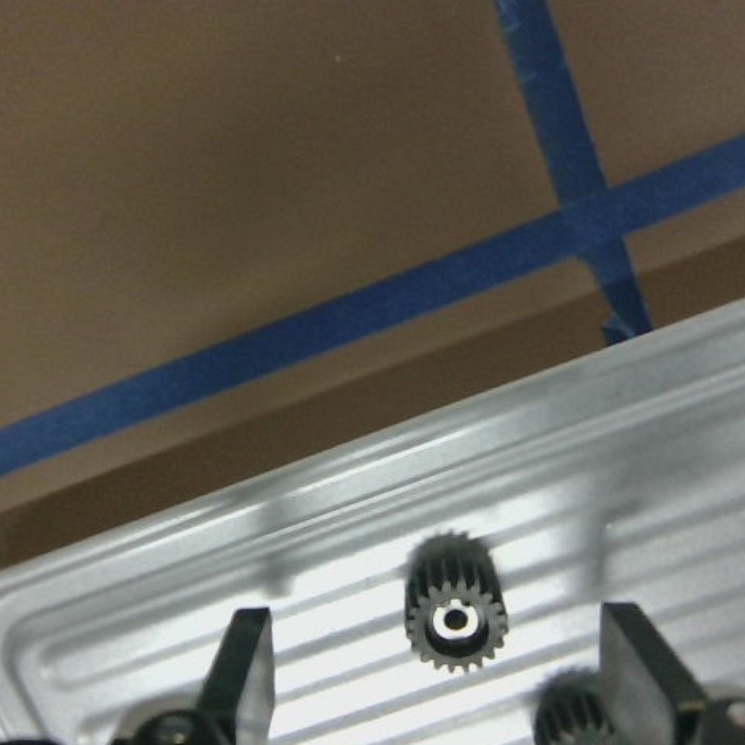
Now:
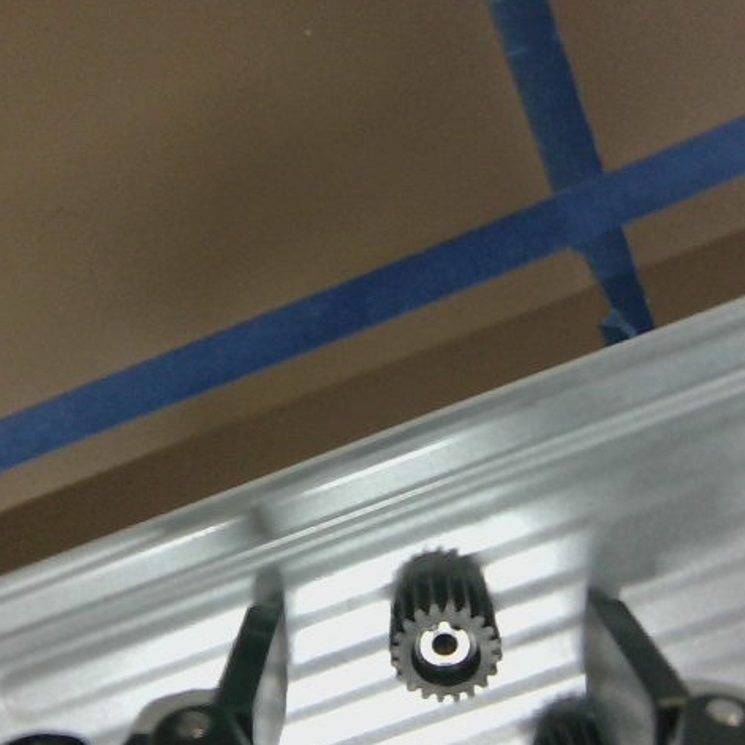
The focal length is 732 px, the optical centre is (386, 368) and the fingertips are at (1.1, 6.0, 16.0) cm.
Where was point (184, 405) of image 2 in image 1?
[214, 399]
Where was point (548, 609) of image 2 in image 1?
[551, 589]
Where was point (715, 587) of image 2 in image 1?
[706, 570]
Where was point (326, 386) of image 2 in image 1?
[346, 382]
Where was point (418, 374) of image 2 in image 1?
[432, 371]
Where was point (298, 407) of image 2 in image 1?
[319, 401]
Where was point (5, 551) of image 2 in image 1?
[51, 529]
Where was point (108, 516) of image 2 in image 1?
[142, 501]
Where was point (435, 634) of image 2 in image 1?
[447, 610]
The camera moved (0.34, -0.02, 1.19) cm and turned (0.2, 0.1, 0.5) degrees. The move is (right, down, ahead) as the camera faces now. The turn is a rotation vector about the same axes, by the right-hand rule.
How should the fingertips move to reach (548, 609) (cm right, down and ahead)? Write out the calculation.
Same point in image 1: (551, 589)
Lens distortion: small
Corrected for the turn = (551, 589) rotated by (-0.2, -0.1, -0.5) degrees = (552, 590)
Parallax in y = 590 - 609 = -19 px
Pixels from centre = 590 - 368 = 222 px
Depth = (focal length * move down - pixels from centre * move ahead) / parallax = (732 * (-0.02) - 222 * 1.19) / (-19) = (-14.64 - 264.18) / (-19) = -278.82 / (-19) = 14.7 cm
Right of the camera = (x - centre x) * depth / focal length = (548 - 386) * 14.7 / 732 = 3.3 cm
Down from the camera = (y - centre y) * depth / focal length = (609 - 368) * 14.7 / 732 = 4.8 cm
From the fingertips = (right, down, depth) - fingertips = (3.3, 4.8, 14.7) - (1.1, 6.0, 16.0) = (2.2, -1.2, -1.3) cm
If I closed now, would that point be between the fingertips? maybe
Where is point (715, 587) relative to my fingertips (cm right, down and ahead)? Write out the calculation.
Same point in image 1: (706, 570)
Lens distortion: small
Corrected for the turn = (706, 570) rotated by (-0.2, -0.1, -0.5) degrees = (707, 570)
Parallax in y = 570 - 587 = -17 px
Pixels from centre = 570 - 368 = 202 px
Depth = (focal length * move down - pixels from centre * move ahead) / parallax = (732 * (-0.02) - 202 * 1.19) / (-17) = (-14.64 - 240.38) / (-17) = -255.02 / (-17) = 15.0 cm
Right of the camera = (x - centre x) * depth / focal length = (715 - 386) * 15.0 / 732 = 6.7 cm
Down from the camera = (y - centre y) * depth / focal length = (587 - 368) * 15.0 / 732 = 4.5 cm
From the fingertips = (right, down, depth) - fingertips = (6.7, 4.5, 15.0) - (1.1, 6.0, 16.0) = (5.6, -1.5, -1.0) cm
If I closed now, would that point be between the fingertips? no
